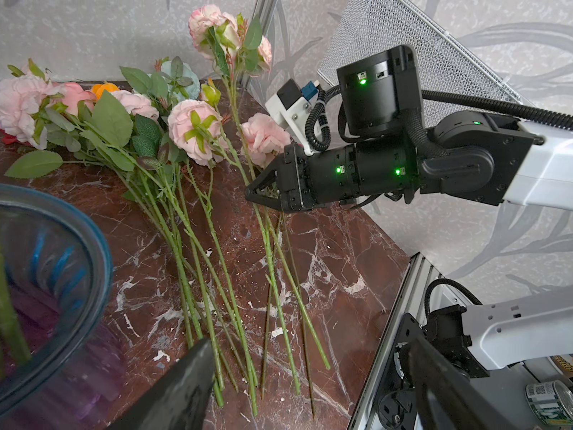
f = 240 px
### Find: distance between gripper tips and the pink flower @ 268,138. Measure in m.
0.313 meters

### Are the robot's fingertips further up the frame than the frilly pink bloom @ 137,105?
no

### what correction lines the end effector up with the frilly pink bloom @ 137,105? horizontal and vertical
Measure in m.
left 0.253 meters, up 0.063 meters

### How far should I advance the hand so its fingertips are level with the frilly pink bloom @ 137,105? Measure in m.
0.327 meters

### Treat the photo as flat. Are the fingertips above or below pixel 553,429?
above

